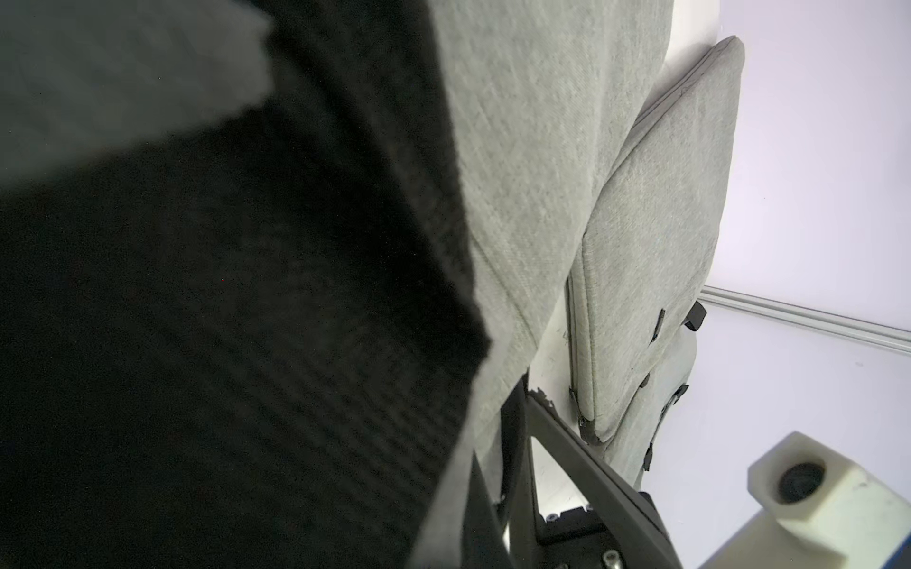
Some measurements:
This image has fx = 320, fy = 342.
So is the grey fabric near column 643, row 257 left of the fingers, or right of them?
Right
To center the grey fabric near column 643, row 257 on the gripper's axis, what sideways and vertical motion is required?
0.172 m to the right / 0.023 m down
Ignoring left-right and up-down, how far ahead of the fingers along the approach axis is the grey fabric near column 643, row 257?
0.200 m
